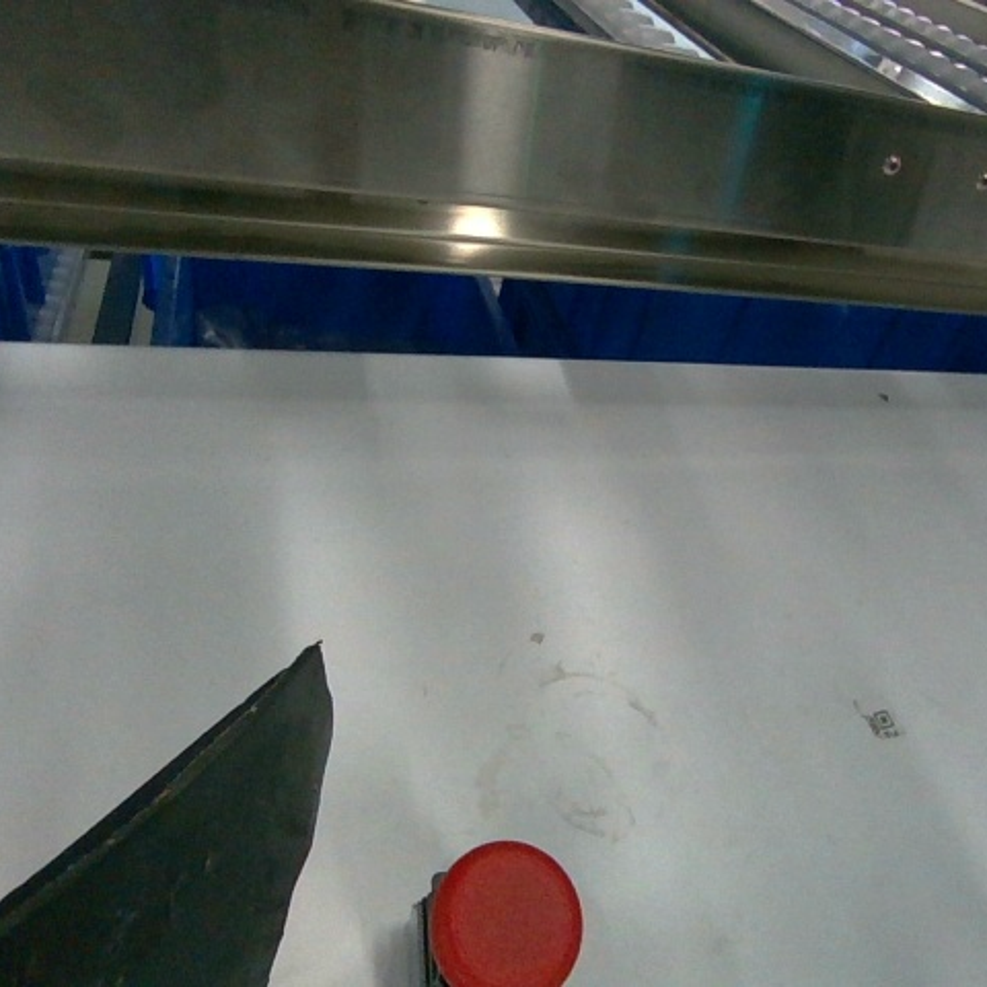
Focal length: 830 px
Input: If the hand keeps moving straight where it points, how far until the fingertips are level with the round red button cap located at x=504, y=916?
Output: around 5.2 centimeters
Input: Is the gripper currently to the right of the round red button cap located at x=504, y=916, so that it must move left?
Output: yep
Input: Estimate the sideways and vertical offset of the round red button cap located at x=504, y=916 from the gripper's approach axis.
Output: left 2.9 centimeters; down 12.0 centimeters
